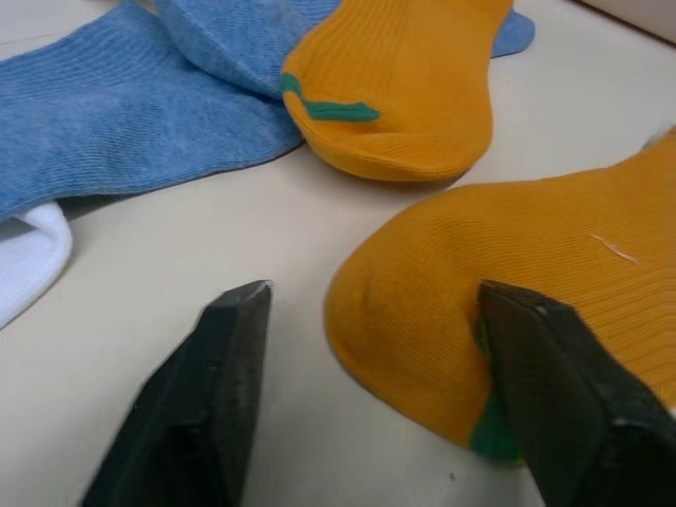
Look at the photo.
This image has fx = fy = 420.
What's the camera's distance to pixel x=62, y=243? No need to be exact. Reply in plain English. Answer: Pixel x=62, y=243 appears at a camera distance of 11 centimeters.
in the picture how much farther away pixel x=551, y=189 is than pixel x=436, y=360
No need to be exact. Reply in plain English. Answer: Depth-wise, pixel x=551, y=189 exceeds pixel x=436, y=360 by 6 centimeters.
Can you tell if pixel x=354, y=132 is closer to the camera than pixel x=611, y=372? Answer: no
the depth at pixel x=346, y=124? No need to be exact. Reply in plain English. Answer: From the viewpoint of this photo, pixel x=346, y=124 is 13 centimeters away.
Is the gap between the camera and pixel x=373, y=194 smaller than 9 centimeters? Answer: no
Give an estimate of the distance between pixel x=551, y=189 and pixel x=62, y=243. No need to be exact. Reply in plain English. Answer: The segment joining pixel x=551, y=189 and pixel x=62, y=243 has a length of 15 centimeters.
